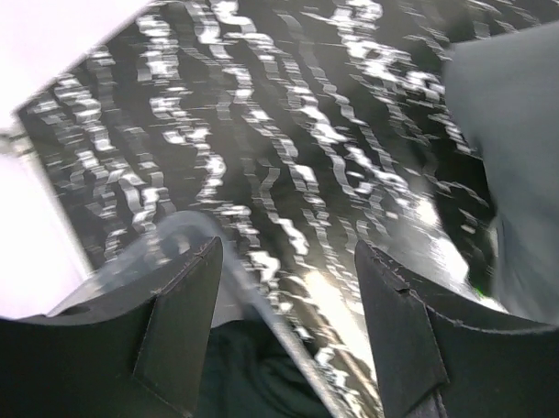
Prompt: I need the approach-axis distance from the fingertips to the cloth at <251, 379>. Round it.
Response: 1 in

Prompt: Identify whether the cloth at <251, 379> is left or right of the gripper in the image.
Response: Left

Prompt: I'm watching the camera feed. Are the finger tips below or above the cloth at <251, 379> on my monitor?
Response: Above

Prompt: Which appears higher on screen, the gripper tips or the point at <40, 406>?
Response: The gripper tips

